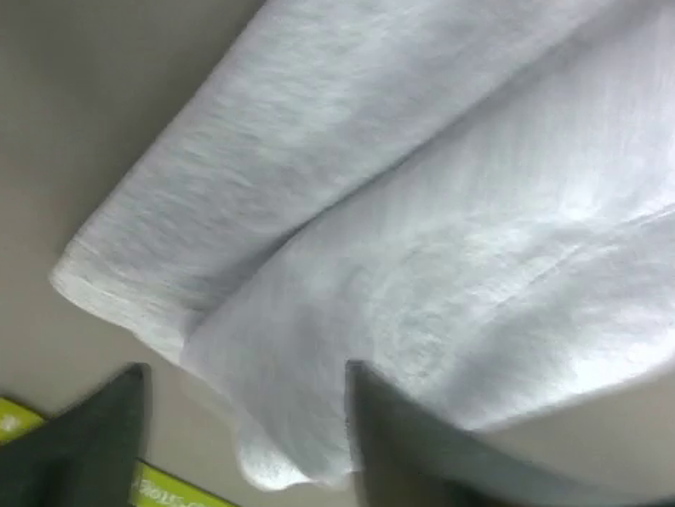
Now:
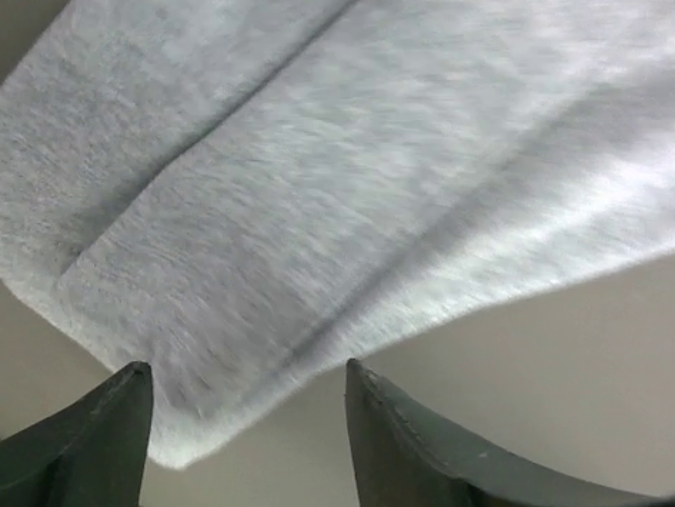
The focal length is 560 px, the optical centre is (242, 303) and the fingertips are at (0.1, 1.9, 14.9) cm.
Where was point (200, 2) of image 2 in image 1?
[317, 96]
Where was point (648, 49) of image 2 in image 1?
out of view
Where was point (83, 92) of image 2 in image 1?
[204, 174]
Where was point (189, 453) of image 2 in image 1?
[288, 478]
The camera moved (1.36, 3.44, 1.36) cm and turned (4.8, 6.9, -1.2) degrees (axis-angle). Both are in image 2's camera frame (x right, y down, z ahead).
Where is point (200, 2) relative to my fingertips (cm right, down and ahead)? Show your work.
Same point in image 1: (317, 96)
Lens distortion: small
Without the rotation = (317, 96) rotated by (-4.8, -6.9, 1.2) degrees = (252, 150)
Parallax in y = 150 - 2 = 148 px
Pixels from centre = 150 - 303 = -153 px
Depth = (focal length · move down - pixels from centre · move ahead) / parallax = (560 · 3.44 - (-153) · 1.36) / 148 = (1926.4 - (-208.08)) / 148 = 2134.48 / 148 = 14.4 cm
Right of the camera = (x - centre x) · depth / focal length = (200 - 242) · 14.4 / 560 = -1.1 cm
Down from the camera = (y - centre y) · depth / focal length = (2 - 303) · 14.4 / 560 = -7.7 cm
Offset = (right, down, depth) - fingertips = (-1.1, -7.7, 14.4) - (0.1, 1.9, 14.9) = (-1.2, -9.6, -0.5) cm
Would the fingertips close on that exact spot? no
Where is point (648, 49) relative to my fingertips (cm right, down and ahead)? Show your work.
Same point in image 1: out of view, so can't triangulate
Depth ≈ 13.0 cm
Right of the camera ≈ 9.6 cm
Down from the camera ≈ -6.0 cm
Offset = (right, down, depth) - fingertips = (9.6, -6.0, 13.0) - (0.1, 1.9, 14.9) = (9.5, -7.9, -1.9) cm
Would the fingertips close on that exact spot? no
